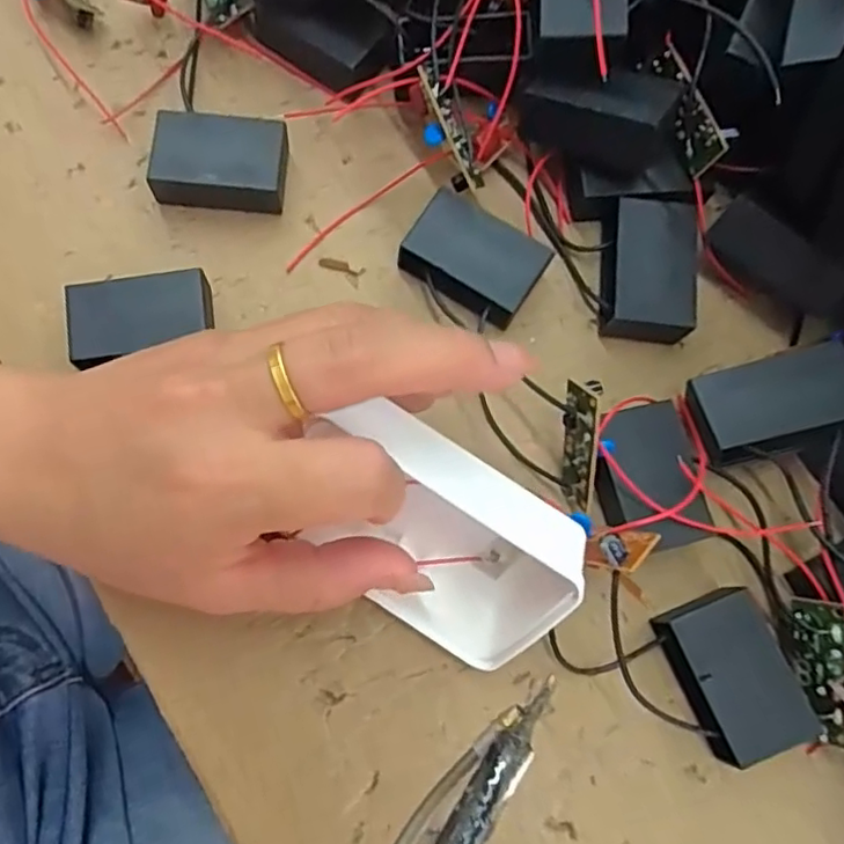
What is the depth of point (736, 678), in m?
0.211
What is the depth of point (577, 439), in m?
0.220
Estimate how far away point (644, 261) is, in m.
0.239
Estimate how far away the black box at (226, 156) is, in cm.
25.6
